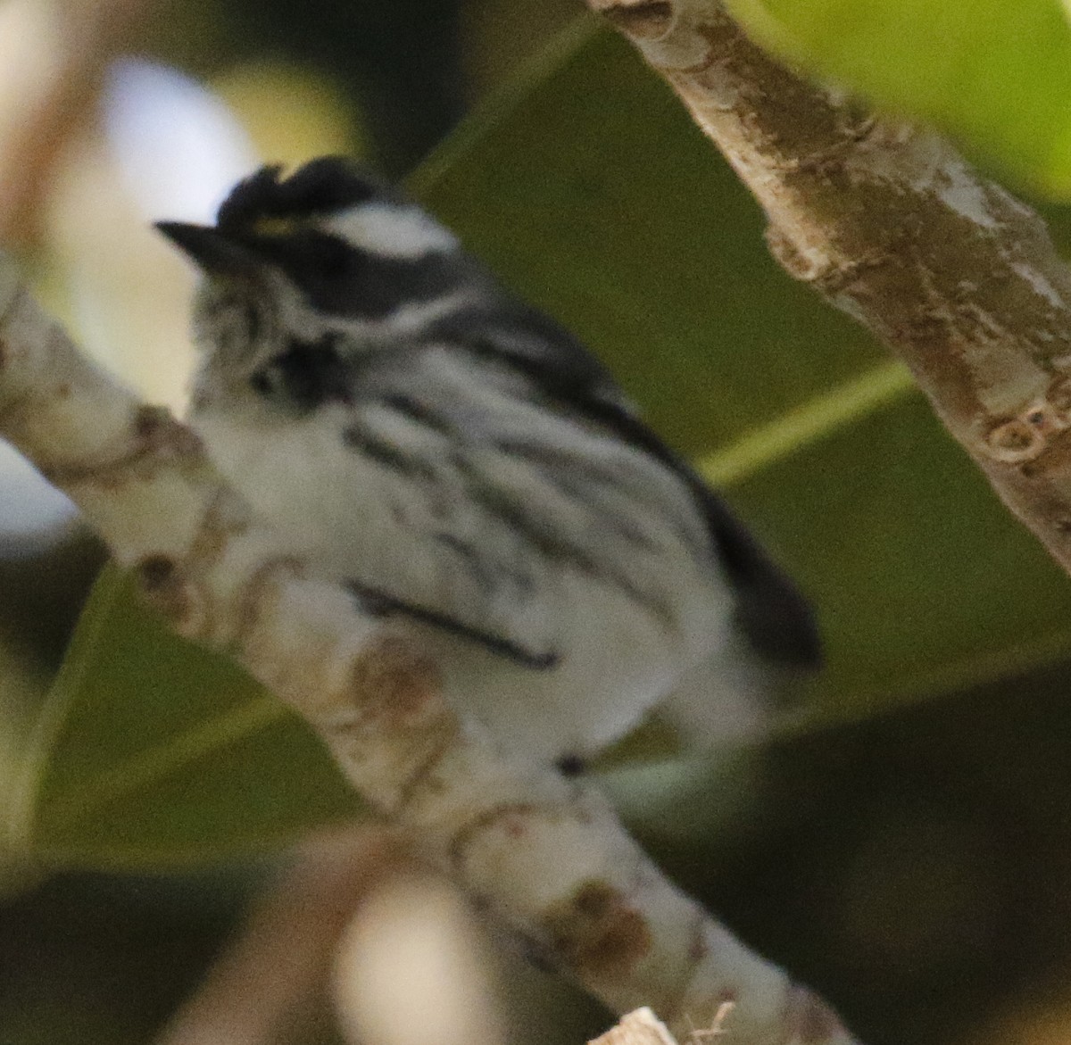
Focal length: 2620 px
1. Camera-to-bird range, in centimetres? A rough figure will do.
Roughly 26 cm.
